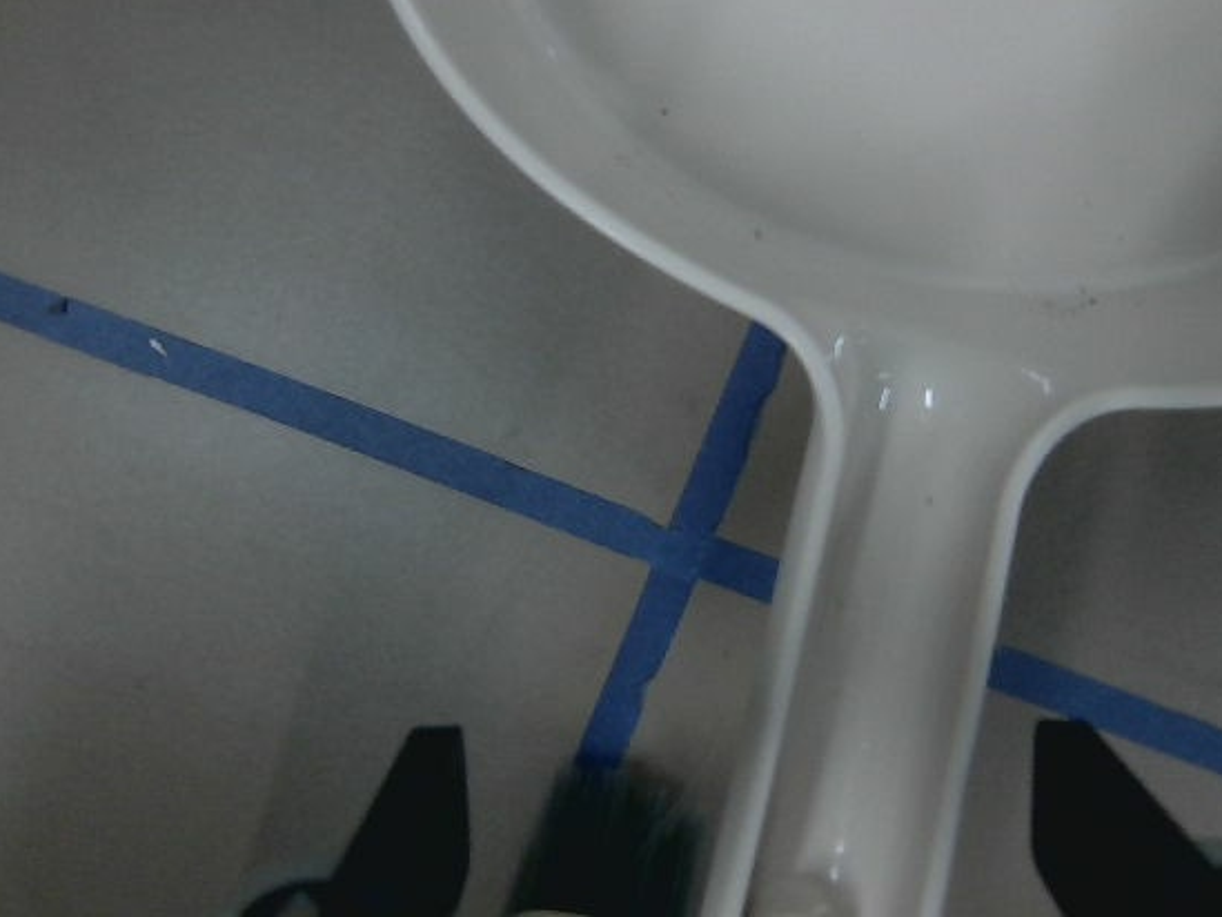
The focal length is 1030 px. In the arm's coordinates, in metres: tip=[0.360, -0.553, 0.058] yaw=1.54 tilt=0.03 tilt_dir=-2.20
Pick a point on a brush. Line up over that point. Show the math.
Brush: at (613, 851)
Going straight down, the gripper lands at: (747, 758)
Offset right in the picture ≈ -0.028 m
Offset up in the picture ≈ -0.047 m
Picture right, in the arm's axes = (cos(yaw), sin(yaw)) = (cos(1.54), sin(1.54)) = (0.031, 1.000)
Picture up, in the arm's axes = (-sin(yaw), cos(yaw)) = (-1.000, 0.031)
Move = offset right * picture right + offset up * picture up = -0.028 * (0.031, 1.000) + (-0.047) * (-1.000, 0.031) = (0.046, -0.029) m
Goal = tip + move = (0.360, -0.553) + (0.046, -0.029) = (0.406, -0.582) m
Length of the move = sqrt(0.046^2 + (-0.029)^2) = 0.054 m
Already lined up (within 0.02 m)? 0.054 >= 0.02, so no
